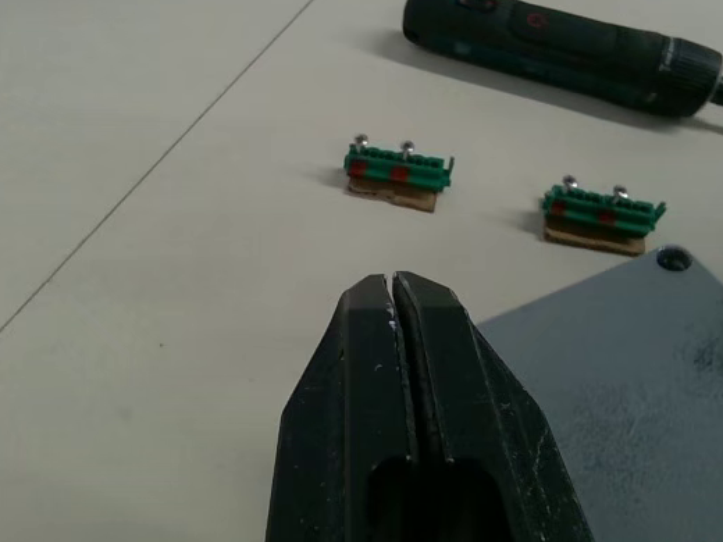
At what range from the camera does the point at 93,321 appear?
200 mm

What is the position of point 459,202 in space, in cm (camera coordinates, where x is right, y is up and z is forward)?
(4.6, 3.3, 25.9)

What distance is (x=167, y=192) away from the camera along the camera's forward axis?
0.802ft

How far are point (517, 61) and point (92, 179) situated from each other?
23.8cm

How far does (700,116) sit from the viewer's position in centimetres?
31.9

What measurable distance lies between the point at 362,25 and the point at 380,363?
1.085 ft

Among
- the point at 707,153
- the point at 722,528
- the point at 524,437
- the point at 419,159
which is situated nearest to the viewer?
the point at 524,437

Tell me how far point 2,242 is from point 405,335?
0.696ft

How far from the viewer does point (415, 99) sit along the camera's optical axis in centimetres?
30.4

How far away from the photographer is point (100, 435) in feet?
0.573

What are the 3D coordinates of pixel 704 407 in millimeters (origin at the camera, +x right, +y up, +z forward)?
(90, -36, 148)

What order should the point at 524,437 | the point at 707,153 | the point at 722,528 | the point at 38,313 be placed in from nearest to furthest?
the point at 524,437 < the point at 722,528 < the point at 38,313 < the point at 707,153

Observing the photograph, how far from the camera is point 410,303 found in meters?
0.080

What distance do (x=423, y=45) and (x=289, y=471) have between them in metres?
0.315

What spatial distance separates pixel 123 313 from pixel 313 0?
0.269m

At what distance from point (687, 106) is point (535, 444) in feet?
0.996

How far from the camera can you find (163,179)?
249mm

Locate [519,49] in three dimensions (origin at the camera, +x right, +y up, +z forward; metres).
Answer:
(0.089, 0.126, 0.307)

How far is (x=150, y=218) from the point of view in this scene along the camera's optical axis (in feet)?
0.768

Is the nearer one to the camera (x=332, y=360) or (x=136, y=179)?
(x=332, y=360)

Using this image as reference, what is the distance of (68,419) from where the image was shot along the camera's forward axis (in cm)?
17.7

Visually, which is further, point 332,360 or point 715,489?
point 715,489
